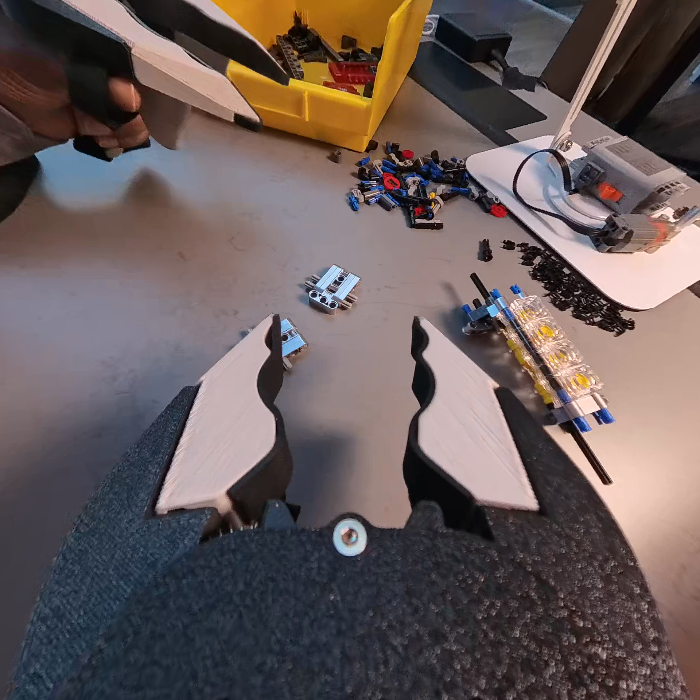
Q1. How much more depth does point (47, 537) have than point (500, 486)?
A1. 0.076 m

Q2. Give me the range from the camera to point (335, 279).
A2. 0.221 m

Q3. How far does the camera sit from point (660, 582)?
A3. 0.152 m

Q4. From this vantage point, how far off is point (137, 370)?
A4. 0.183 m

